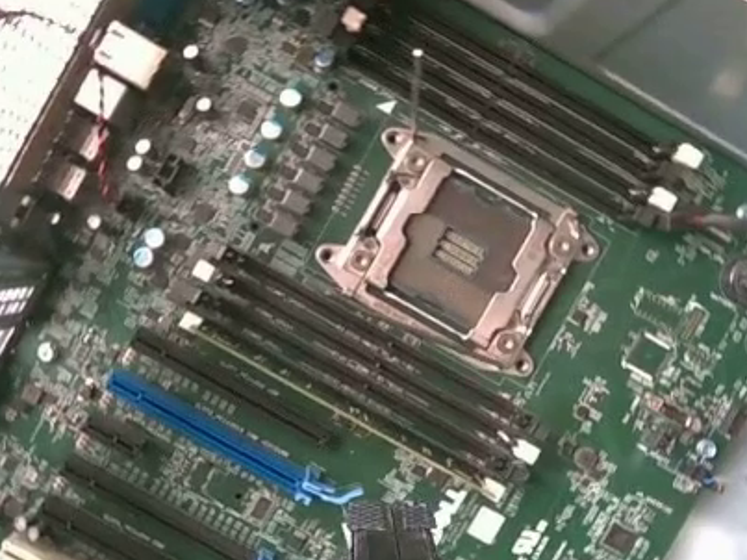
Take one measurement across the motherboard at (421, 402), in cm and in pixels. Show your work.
True span: about 29.5 cm
Opposite edges: (57, 217), (676, 532)
Span in pixels = sqrt((676 - 57)^2 + (532 - 217)^2) = 695 px
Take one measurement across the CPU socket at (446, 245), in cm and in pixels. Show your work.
True span: about 8.4 cm
Opposite edges: (369, 204), (548, 301)
Span in pixels = sqrt((548 - 369)^2 + (301 - 204)^2) = 204 px
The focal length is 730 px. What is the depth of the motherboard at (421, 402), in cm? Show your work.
Distance from the camera = focal length * true span / span in pixels = 730 * 29.5 / 695 = 31.0 cm
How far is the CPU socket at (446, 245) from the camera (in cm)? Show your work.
Distance from the camera = focal length * true span / span in pixels = 730 * 8.4 / 204 = 30.1 cm
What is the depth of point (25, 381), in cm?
30.6
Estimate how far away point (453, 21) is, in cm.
30.0
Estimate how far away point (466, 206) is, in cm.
30.3
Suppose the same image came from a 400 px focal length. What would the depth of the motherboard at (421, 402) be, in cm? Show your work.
Distance from the camera = focal length * true span / span in pixels = 400 * 29.5 / 695 = 17.0 cm
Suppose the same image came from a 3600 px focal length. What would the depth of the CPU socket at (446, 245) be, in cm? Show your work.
Distance from the camera = focal length * true span / span in pixels = 3600 * 8.4 / 204 = 148.2 cm
